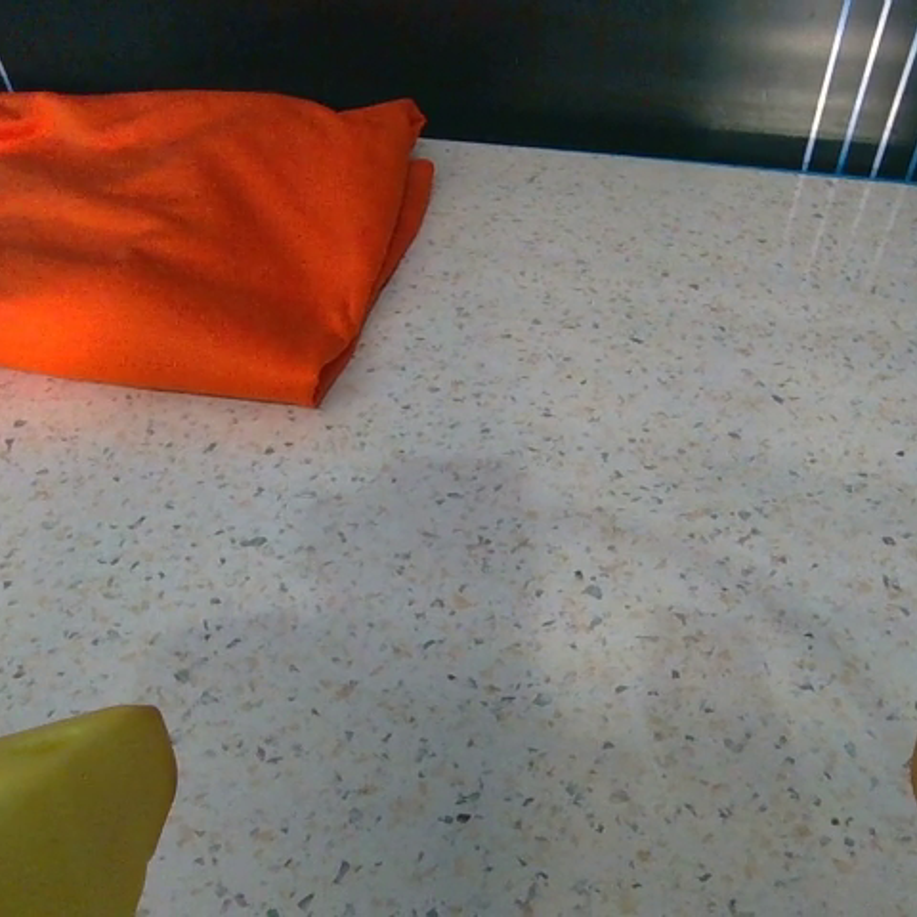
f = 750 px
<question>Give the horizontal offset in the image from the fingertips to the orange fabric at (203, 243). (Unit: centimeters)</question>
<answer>Left 12.6 cm</answer>
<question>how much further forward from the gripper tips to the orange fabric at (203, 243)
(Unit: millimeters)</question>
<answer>Roughly 222 mm</answer>
